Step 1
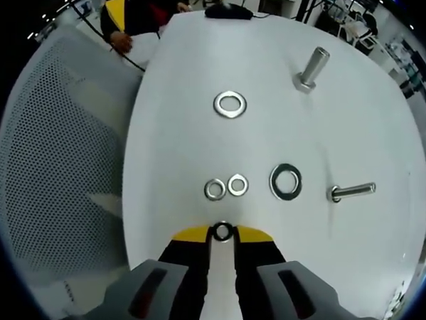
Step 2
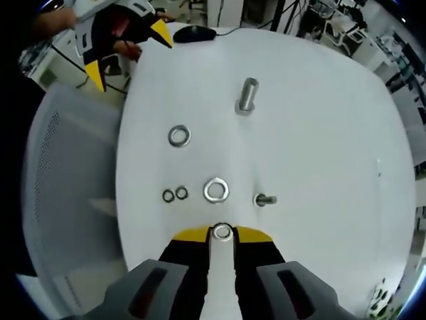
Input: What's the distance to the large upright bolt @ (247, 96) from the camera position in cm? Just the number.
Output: 19.8
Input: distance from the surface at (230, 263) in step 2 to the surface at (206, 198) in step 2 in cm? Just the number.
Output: 10.5
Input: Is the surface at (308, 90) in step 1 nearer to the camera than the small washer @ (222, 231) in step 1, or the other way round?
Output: small washer @ (222, 231) in step 1
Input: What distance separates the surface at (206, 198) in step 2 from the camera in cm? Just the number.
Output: 20.4
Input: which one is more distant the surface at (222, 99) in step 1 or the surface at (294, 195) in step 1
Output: surface at (222, 99) in step 1
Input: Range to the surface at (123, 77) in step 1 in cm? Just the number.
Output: 15.6
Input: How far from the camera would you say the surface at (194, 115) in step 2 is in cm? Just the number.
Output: 23.9
